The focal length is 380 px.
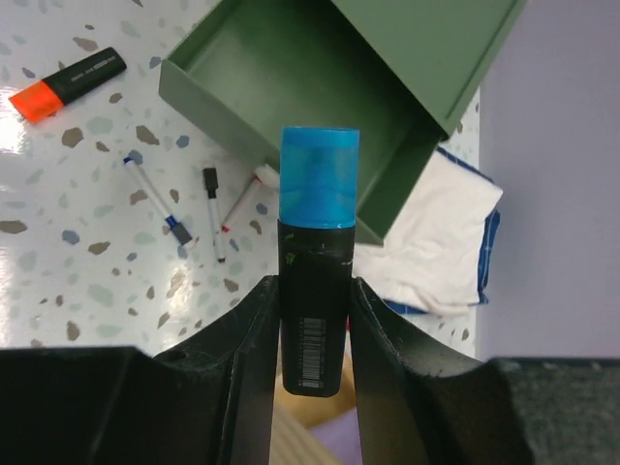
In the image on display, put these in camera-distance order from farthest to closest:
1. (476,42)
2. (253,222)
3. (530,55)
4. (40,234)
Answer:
(530,55)
(253,222)
(40,234)
(476,42)

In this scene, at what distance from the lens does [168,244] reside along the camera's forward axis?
0.403 metres

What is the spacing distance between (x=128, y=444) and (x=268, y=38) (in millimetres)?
316

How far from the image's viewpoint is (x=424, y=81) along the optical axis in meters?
0.284

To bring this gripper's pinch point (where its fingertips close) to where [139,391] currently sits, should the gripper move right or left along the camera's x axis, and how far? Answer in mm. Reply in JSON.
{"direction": "left", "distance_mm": 17}

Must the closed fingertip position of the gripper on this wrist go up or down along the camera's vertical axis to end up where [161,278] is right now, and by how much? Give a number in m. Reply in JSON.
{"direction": "down", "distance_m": 0.024}

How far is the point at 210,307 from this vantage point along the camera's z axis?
16.63 inches

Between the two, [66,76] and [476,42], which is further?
[66,76]

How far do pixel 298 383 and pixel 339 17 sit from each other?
11.97 inches

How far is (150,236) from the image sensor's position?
395 millimetres

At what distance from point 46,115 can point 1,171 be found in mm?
64

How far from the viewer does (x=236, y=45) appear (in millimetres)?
286

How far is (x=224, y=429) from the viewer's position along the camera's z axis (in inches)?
2.44

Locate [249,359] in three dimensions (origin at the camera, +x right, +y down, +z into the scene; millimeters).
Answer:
(-14, 25, 77)

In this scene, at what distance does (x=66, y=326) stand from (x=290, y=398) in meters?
0.253

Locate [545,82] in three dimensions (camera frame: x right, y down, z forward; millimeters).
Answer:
(350, -239, 578)

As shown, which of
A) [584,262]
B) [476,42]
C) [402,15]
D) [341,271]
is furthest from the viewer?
[584,262]

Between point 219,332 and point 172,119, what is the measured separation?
377mm

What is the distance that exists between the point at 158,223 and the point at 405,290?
0.319 meters

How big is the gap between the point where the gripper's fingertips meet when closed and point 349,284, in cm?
2.3

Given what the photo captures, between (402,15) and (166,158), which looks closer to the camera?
(402,15)

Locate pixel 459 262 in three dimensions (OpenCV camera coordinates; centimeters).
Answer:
(20.4, 3.4, 54.7)

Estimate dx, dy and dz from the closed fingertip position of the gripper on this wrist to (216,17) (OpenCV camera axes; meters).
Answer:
(-0.065, -0.164, 0.100)

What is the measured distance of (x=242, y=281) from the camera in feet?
1.444

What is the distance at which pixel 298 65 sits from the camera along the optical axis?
0.310m

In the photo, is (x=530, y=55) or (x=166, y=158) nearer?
(x=166, y=158)

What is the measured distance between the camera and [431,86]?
288mm
